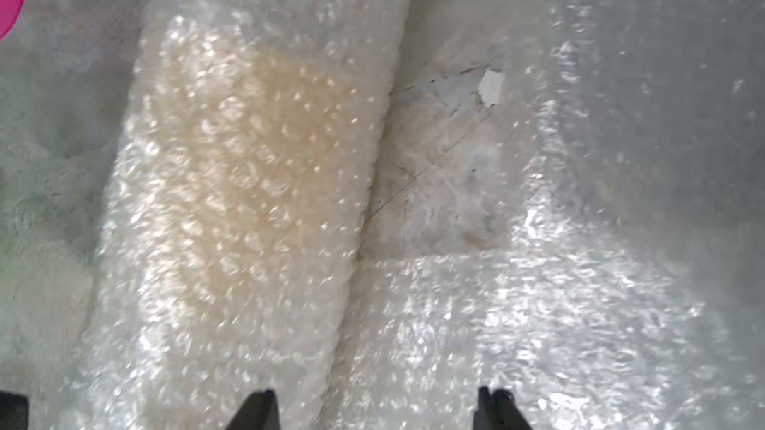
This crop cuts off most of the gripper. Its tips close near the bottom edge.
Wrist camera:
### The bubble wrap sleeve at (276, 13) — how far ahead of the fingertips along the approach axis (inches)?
3.7 inches.

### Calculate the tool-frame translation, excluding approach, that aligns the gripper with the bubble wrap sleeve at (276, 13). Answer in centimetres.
It's 3.0 centimetres to the left and 5.6 centimetres up in the gripper's frame.

